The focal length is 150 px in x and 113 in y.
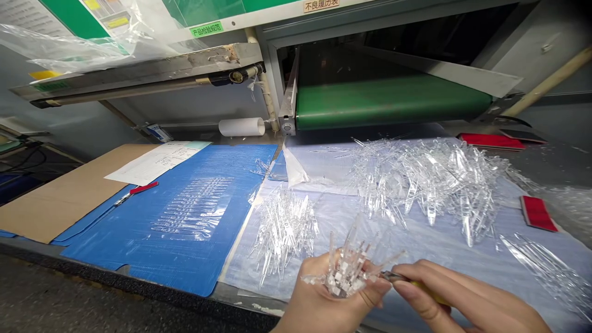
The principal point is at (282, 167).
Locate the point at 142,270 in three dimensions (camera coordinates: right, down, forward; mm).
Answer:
(-249, 244, 260)

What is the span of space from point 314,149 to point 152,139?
0.926 meters

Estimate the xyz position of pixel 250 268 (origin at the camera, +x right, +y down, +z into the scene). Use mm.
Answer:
(-50, 213, 234)

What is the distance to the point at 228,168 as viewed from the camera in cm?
45.7

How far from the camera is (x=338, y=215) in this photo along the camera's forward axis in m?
0.283

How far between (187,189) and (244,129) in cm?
33.4

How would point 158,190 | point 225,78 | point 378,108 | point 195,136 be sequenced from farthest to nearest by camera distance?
point 195,136, point 158,190, point 378,108, point 225,78

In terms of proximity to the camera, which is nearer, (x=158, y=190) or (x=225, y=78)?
(x=225, y=78)

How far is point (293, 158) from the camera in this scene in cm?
43.1

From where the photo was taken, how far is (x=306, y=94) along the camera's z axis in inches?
17.98

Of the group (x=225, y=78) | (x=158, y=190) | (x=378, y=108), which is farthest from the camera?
(x=158, y=190)

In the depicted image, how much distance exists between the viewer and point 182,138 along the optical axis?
0.680 m

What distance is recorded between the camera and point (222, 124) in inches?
22.45

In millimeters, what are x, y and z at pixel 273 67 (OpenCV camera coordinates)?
(-24, -422, 458)

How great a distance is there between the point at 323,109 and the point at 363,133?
215mm

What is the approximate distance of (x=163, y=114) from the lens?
30.77 inches

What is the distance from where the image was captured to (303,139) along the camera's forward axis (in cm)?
52.3

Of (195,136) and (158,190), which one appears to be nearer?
(158,190)

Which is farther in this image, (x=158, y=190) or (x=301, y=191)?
(x=158, y=190)

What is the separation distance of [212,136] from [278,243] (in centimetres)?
59.8

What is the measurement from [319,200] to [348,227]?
0.084 metres

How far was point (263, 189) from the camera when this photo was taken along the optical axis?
14.37 inches

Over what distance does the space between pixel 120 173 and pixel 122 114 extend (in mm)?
459
